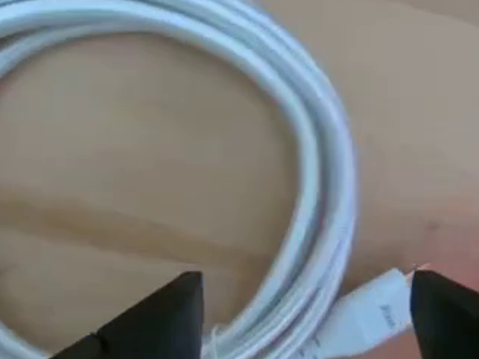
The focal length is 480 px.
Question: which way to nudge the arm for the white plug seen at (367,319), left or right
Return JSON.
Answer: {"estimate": "right"}

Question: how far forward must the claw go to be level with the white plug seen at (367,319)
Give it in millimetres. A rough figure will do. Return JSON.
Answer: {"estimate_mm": 39}

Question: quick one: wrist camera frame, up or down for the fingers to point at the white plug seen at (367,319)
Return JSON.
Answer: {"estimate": "down"}

